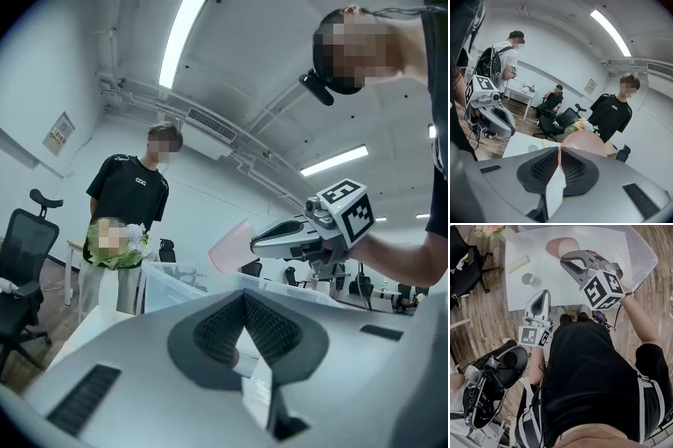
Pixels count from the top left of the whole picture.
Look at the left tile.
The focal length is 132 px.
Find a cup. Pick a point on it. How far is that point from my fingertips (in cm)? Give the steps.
Where the fingertips would meet: pixel (252, 285), depth ≈ 11.0 cm
Cup: pixel (231, 247), depth ≈ 22.9 cm
Ahead = object depth - fingertip depth = 22.9 - 11.0 = 11.9 cm
Right of the fingertips ≈ -2.9 cm
Down from the fingertips ≈ -1.3 cm
Total distance = √(ahead² + right² + down²) = √(11.9² + (-2.9)² + (-1.3)²) = 12.3 cm
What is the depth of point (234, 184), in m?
3.057
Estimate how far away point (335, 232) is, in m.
0.162
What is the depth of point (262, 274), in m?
3.339
